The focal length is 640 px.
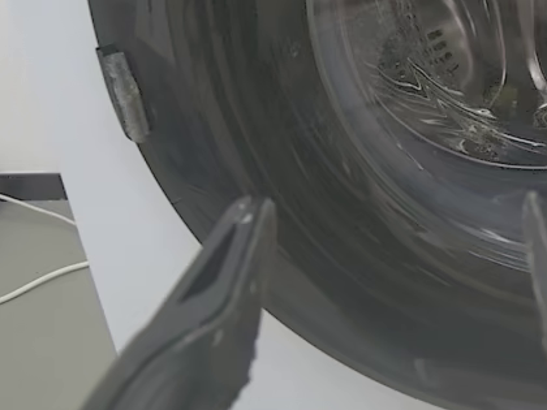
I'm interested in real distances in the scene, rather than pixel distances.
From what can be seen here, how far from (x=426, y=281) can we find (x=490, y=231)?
0.175ft

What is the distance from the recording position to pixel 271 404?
0.489 metres

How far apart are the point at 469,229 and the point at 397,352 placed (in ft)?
0.283

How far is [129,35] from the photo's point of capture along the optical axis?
0.317 m

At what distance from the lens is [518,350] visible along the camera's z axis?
14.39 inches

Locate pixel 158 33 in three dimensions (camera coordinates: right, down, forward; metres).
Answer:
(-0.053, -0.081, 0.315)

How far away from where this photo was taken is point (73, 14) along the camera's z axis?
350mm

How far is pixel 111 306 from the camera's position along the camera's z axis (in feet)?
1.517

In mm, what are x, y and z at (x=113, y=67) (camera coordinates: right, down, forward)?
(-75, -66, 326)

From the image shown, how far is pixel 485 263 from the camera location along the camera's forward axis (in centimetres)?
36.5

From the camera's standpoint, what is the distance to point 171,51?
1.052 ft

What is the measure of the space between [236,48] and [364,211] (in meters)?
0.113

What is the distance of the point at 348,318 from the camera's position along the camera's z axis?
381 mm

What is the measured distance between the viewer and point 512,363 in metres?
0.370

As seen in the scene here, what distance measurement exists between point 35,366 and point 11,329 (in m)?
0.089

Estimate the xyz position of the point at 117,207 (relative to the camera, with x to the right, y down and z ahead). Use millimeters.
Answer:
(-91, 1, 414)
